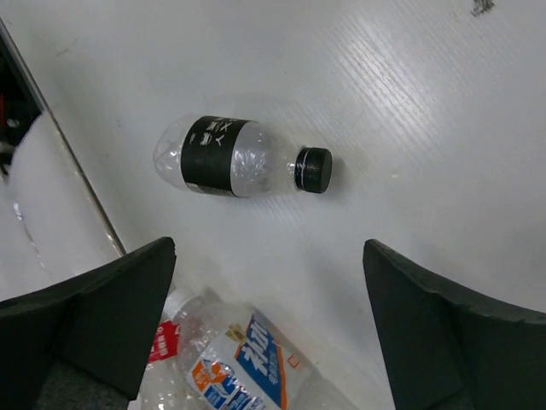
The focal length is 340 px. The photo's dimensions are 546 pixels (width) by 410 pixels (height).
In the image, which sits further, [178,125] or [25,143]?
[25,143]

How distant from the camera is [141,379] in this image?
116mm

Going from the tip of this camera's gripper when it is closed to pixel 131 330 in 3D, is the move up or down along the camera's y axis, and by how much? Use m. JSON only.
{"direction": "down", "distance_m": 0.023}

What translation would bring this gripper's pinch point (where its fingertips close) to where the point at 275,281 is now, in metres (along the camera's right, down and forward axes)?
(0.002, 0.049, 0.139)

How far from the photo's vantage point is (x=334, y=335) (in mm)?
268

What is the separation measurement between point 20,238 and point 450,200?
0.537 m

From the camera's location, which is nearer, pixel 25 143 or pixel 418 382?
pixel 418 382

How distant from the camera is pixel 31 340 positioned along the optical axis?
6.6cm

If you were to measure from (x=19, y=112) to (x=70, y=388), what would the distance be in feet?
1.575

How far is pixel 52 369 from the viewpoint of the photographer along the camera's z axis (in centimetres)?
7.3

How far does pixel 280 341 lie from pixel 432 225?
161 millimetres

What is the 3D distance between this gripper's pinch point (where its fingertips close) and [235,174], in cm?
9.5

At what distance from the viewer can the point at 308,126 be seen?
263 millimetres

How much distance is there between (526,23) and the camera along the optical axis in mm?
198

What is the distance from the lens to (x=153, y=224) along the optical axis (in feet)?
1.138

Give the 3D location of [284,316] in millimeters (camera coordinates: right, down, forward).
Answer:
(3, 98, 287)

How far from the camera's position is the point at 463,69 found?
0.702 ft

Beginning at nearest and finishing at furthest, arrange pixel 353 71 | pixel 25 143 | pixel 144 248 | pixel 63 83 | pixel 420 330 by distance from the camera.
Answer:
pixel 420 330, pixel 144 248, pixel 353 71, pixel 63 83, pixel 25 143

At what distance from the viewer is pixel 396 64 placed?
9.11 inches

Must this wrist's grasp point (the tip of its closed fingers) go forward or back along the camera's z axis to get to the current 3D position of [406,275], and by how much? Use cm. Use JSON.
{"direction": "back", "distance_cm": 5.0}

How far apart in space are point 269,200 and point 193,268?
11.0 centimetres

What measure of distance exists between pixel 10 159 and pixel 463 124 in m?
0.539

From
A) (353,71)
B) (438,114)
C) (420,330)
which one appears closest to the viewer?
(420,330)

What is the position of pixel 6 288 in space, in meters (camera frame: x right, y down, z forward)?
(-0.405, 0.126, 0.489)

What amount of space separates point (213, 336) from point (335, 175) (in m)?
0.151

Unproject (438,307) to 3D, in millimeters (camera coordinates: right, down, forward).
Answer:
(37, 25, 78)

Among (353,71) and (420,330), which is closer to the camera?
(420,330)
